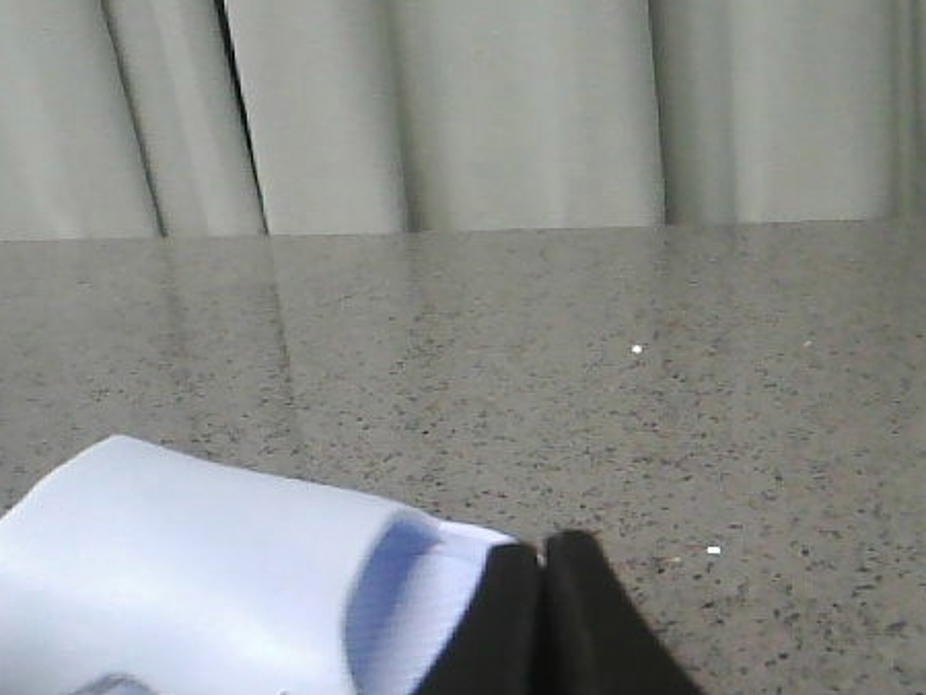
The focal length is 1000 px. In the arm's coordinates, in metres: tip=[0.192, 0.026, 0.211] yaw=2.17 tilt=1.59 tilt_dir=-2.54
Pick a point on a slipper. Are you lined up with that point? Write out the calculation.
Slipper: pixel (188, 652)
Where the gripper would land if lowered straight down: below the picture
Gap right in the picture ≈ -0.077 m
Gap up in the picture ≈ 0.072 m
Picture right, in the arm's axes = (cos(yaw), sin(yaw)) = (cos(2.17), sin(2.17)) = (-0.564, 0.826)
Picture up, in the arm's axes = (-sin(yaw), cos(yaw)) = (-0.826, -0.564)
Move = gap right * picture right + gap up * picture up = -0.077 * (-0.564, 0.826) + 0.072 * (-0.826, -0.564) = (-0.016, -0.104) m
Target = tip + move = (0.192, 0.026) + (-0.016, -0.104) = (0.176, -0.078) m
Length of the move = sqrt((-0.016)^2 + (-0.104)^2) = 0.105 m
Lined up (within 0.02 m)? 0.105 >= 0.02, so no
